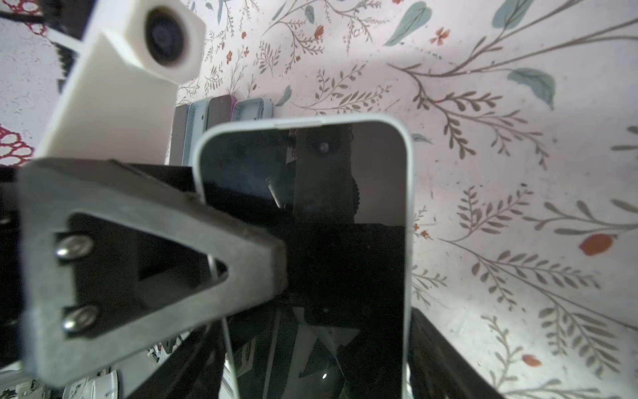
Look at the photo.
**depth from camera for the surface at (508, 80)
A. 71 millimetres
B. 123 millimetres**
B

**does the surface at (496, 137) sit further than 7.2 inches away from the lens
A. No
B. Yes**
A

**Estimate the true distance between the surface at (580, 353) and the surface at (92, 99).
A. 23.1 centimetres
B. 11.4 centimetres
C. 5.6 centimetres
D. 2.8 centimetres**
A

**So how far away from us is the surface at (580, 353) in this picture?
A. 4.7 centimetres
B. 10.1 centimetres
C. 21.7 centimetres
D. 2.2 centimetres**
B

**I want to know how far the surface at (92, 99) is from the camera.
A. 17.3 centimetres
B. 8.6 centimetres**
B

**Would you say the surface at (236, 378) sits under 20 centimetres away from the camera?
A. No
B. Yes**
B

